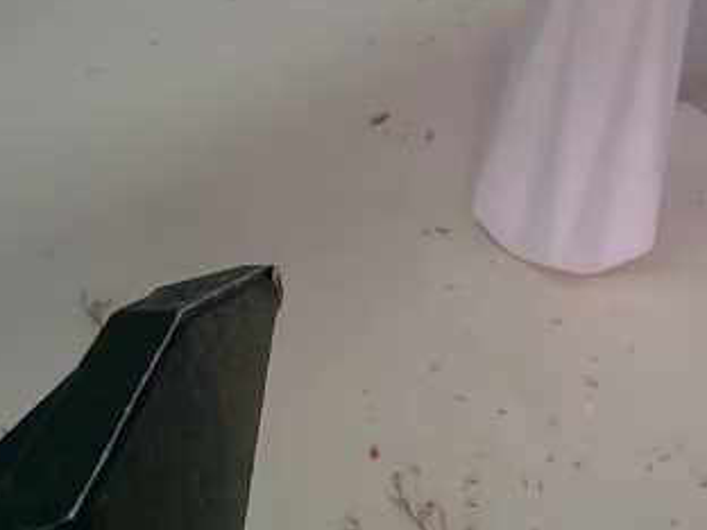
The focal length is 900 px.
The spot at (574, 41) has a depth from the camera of 11.0 in.
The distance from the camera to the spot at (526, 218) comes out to 12.8 in.
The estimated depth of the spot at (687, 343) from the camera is 12.4 in.
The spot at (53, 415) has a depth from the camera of 2.8 in.
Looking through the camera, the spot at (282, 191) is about 14.6 in away.
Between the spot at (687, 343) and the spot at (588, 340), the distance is 1.5 in.
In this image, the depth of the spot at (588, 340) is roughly 12.4 in.
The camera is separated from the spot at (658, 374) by 12.0 in.
